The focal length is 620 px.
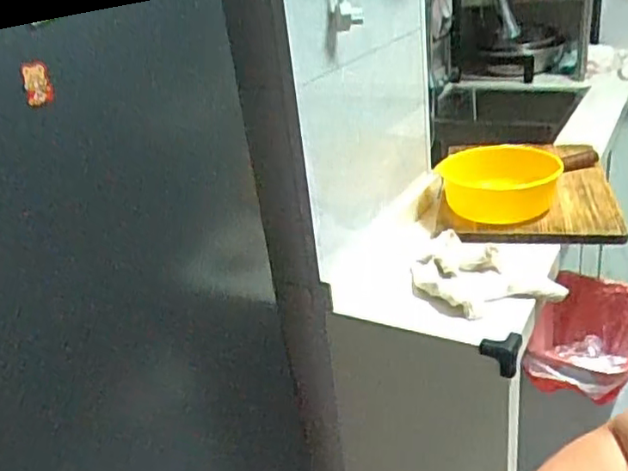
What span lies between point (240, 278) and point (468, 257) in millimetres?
405

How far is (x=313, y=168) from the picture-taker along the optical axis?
3.185 feet

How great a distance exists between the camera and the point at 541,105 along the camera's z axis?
2050 millimetres

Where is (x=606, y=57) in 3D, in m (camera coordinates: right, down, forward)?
(1.037, -0.634, 2.187)

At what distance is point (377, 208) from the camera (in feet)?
3.719

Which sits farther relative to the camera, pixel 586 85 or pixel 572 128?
pixel 586 85

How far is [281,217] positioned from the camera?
867 mm

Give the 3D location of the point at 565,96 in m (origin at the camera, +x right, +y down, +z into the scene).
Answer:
(0.838, -0.463, 2.053)

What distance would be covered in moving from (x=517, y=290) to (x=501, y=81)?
4.858 ft

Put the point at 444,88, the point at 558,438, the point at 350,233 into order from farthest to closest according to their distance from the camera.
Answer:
the point at 444,88 > the point at 350,233 > the point at 558,438

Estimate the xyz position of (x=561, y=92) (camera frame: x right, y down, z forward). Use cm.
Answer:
(82.5, -47.8, 205.6)

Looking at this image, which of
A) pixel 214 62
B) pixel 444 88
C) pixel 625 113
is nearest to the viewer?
pixel 214 62

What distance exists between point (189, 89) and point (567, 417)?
0.757 meters

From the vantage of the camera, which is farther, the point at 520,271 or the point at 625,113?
the point at 625,113

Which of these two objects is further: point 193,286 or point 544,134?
point 544,134

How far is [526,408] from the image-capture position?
0.969m

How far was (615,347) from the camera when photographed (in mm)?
1110

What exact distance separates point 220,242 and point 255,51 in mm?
311

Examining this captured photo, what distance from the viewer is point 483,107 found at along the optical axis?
2.343 metres

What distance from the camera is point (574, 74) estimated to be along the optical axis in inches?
85.80

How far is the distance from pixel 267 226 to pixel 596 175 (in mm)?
755

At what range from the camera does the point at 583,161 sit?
4.197 feet

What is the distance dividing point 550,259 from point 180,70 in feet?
2.072
